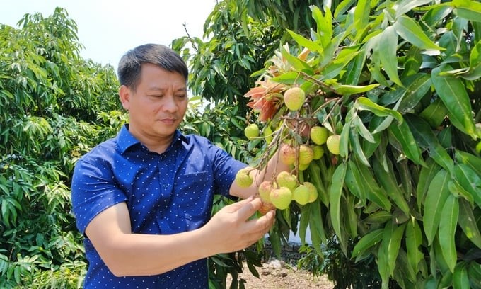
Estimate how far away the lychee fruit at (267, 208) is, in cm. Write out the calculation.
Endpoints: (258, 211), (272, 204)
True size ≈ 3.1 cm
Apparent size = √((272 - 258)² + (211 - 204)²) = 16 px
Focal length ≈ 420 px
Depth = focal length × true size / apparent size = 420 × 3.1 / 16 = 81.4 cm
